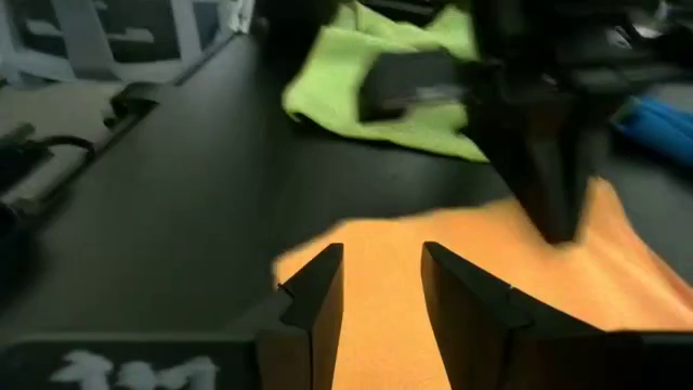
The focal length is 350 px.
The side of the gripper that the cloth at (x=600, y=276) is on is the right.
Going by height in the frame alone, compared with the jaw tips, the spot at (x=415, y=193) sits higher.
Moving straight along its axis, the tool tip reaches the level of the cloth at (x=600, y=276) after 6.9 centimeters.
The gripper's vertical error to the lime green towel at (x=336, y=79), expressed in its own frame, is 4.3 centimeters up.
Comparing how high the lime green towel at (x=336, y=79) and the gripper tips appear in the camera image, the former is higher.
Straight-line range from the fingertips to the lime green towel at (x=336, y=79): 23.5 centimeters.
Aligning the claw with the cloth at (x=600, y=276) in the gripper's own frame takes 12.8 centimeters right and 5.3 centimeters down.
